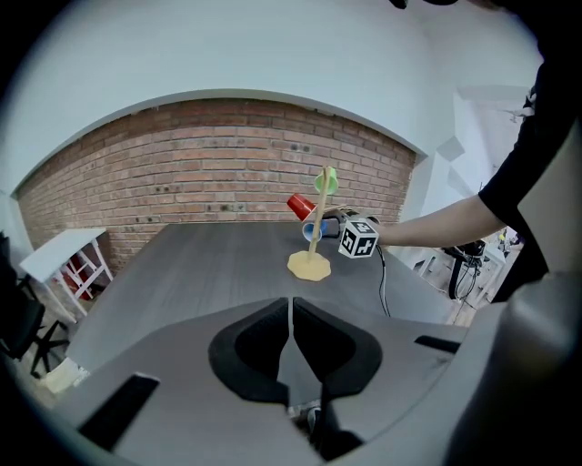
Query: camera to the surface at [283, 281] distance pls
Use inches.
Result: About 16.7 in.
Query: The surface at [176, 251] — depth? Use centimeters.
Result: About 48.5 cm.
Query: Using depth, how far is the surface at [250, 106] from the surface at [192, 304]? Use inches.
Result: About 35.2 in.
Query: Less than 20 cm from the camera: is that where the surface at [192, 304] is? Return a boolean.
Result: False
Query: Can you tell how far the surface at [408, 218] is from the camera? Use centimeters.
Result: About 109.3 cm.
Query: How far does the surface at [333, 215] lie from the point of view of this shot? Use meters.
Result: About 0.442 m.
